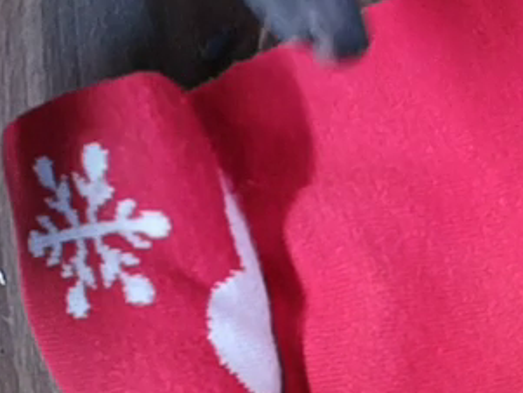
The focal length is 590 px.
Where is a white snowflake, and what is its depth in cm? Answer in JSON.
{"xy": [148, 225], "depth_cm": 8.1}
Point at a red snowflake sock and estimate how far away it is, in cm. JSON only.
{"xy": [480, 216], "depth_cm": 7.9}
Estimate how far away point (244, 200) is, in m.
0.095
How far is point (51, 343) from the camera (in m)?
0.083
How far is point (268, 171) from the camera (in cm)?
9.6
